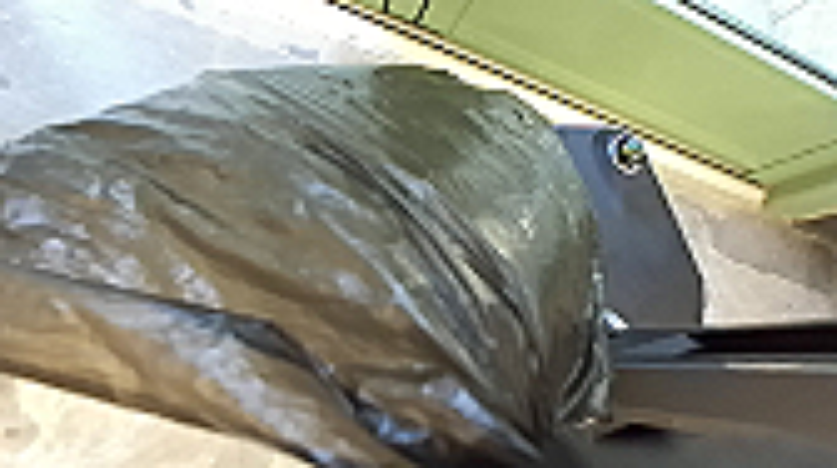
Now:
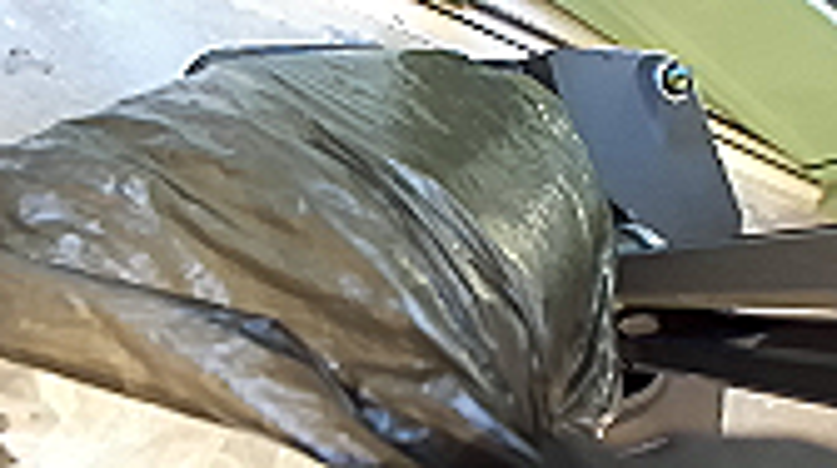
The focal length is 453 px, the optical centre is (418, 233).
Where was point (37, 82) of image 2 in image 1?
out of view
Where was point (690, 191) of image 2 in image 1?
[651, 260]
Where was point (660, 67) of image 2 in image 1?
[613, 141]
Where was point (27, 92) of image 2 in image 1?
out of view
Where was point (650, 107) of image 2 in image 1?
[607, 178]
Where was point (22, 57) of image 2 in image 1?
out of view
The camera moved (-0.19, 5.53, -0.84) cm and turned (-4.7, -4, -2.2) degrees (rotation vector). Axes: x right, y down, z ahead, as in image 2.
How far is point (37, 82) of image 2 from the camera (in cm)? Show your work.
Match in image 1: out of view, so can't triangulate
Estimated depth ≈ 63.9 cm
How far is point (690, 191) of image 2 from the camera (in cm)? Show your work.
Match in image 1: (651, 260)
Lens distortion: small
Without the rotation = (651, 260) rotated by (4.7, 4, 2.2) degrees = (691, 233)
Disparity in y = 233 - 191 = 42 px
Pixels from centre = 233 - 233 = 0 px
Depth = (focal length · move down - pixels from centre · move ahead) / disparity = (453 · 5.53 - 0 · (-0.84)) / 42 = (2505.09 - 0) / 42 = 2505.09 / 42 = 59.6 cm
